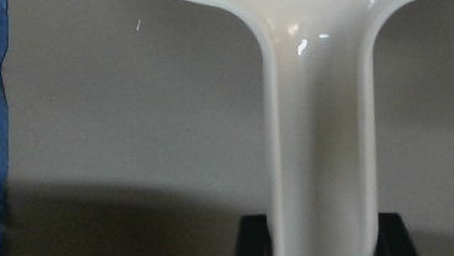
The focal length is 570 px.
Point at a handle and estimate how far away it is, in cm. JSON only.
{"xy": [317, 39], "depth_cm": 16.6}
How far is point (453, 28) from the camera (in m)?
0.220
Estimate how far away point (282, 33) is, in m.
0.165
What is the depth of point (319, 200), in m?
0.156
